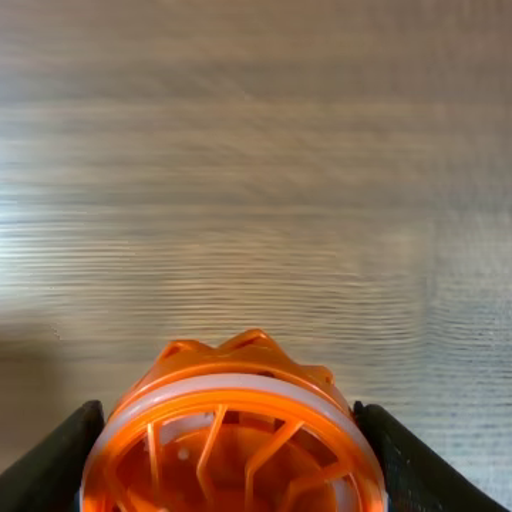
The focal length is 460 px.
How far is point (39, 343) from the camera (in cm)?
18.7
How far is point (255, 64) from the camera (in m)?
0.176
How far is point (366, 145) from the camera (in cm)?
17.8
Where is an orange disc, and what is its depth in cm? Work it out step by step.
Position in the image: (231, 438)
Opposite edges: (108, 420), (352, 420)
Span in the image = 352 - 108 = 244 px
True span ≈ 4.1 cm
Depth = focal length * true span / span in the image = 460 * 4.1 / 244 = 7.7 cm
